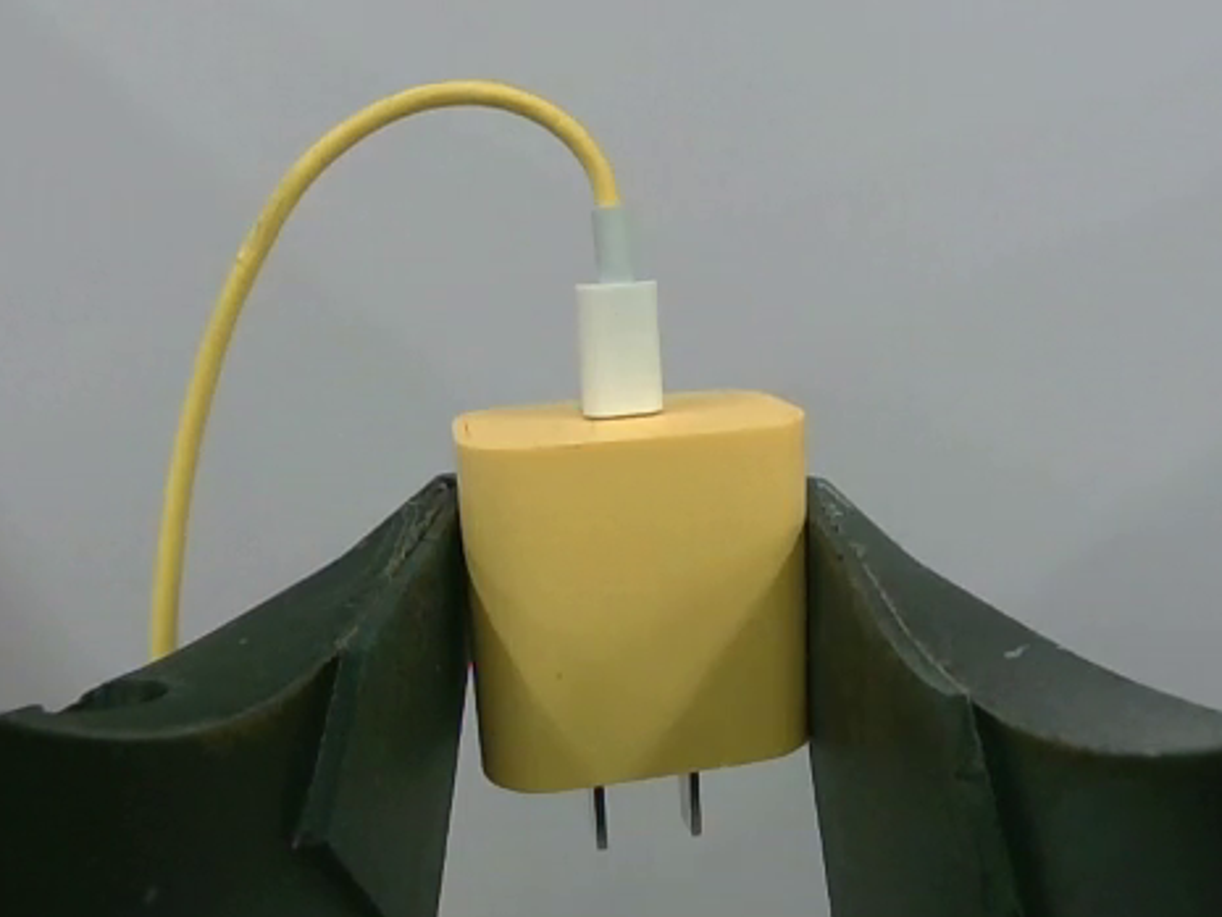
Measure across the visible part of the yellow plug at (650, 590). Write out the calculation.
Real size ≈ 3.9 cm
Edges: (473, 604), (803, 578)
Apparent size = √((803 - 473)² + (604 - 578)²) = 331 px
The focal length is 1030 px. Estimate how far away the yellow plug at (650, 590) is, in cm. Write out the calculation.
Distance = focal length × real size / apparent size = 1030 × 3.9 / 331 = 12.1 cm
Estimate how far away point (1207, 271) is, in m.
0.521
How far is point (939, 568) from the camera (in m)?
0.559
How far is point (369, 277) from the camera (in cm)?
51.0
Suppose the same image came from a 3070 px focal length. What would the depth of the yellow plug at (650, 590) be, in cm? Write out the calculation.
Distance = focal length × real size / apparent size = 3070 × 3.9 / 331 = 36.2 cm
